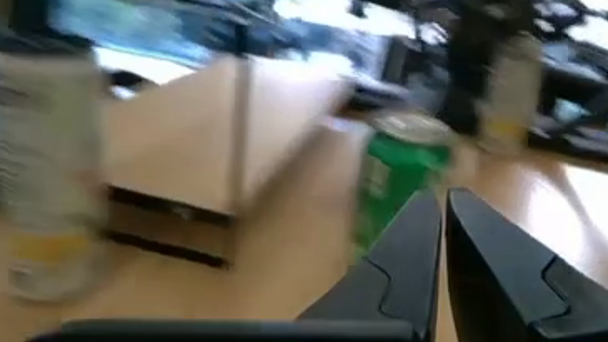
**Question:** With only leftward moves allowed in the camera's view, which of the white can @ [42, 70] or the green can @ [408, 147] should be moved to close the gap between them?
**Answer:** the green can

**Question:** Sweeping the white can @ [42, 70] closer to the green can @ [408, 147]: fingers go on which side of the white can @ [42, 70], left or right, in the camera view?
**Answer:** left

